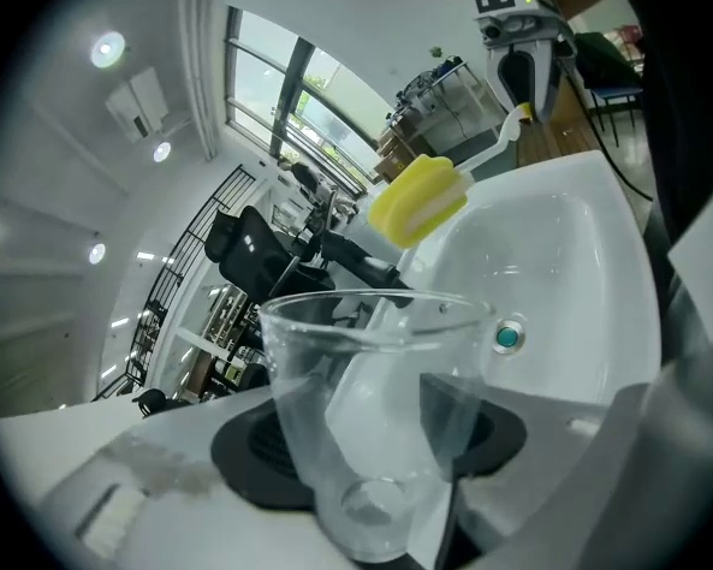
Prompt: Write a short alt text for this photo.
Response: A clear cup held in front of a white sink, with a yellow sponge brush nearby.

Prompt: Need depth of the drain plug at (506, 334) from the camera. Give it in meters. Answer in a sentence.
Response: I'd say 0.24 m.

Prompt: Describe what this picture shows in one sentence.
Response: A wide-angle view shows a see-through cup near a white sink, a sponge brush held above the sink by a second gripper, and an office with chairs and large windows behind.

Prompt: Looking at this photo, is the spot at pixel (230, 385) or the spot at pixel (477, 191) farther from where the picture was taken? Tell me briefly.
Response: The spot at pixel (230, 385).

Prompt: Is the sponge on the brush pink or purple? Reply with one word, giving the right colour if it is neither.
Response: Yellow

